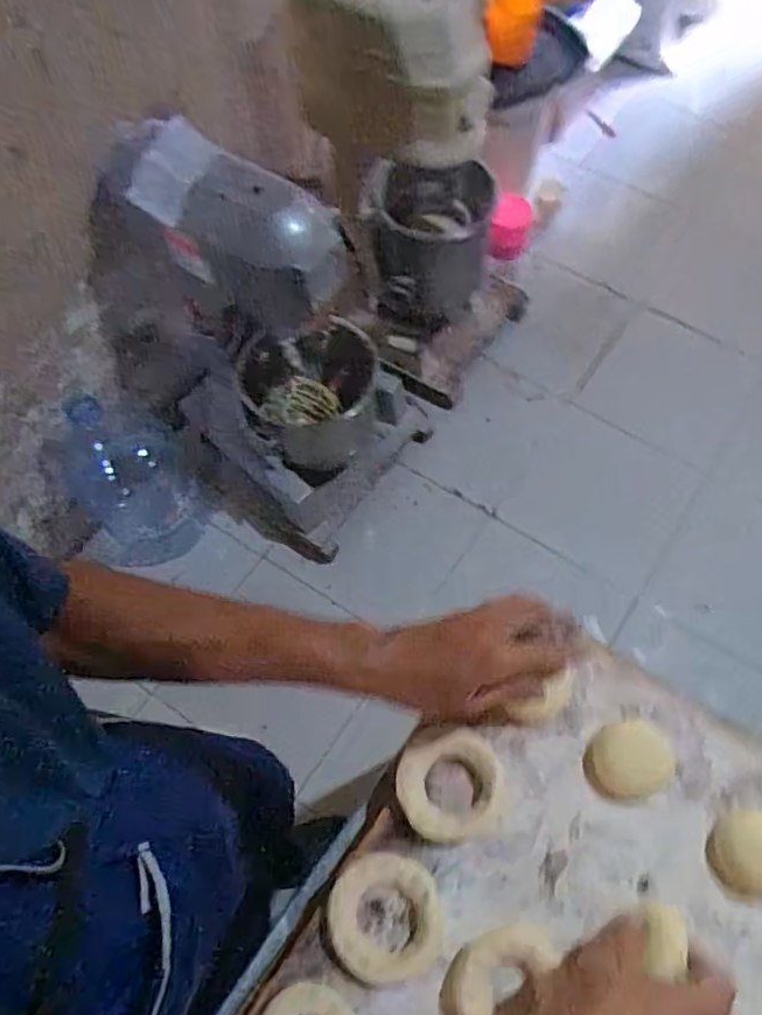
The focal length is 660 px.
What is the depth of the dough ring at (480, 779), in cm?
48.7
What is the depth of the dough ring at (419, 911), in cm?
45.6
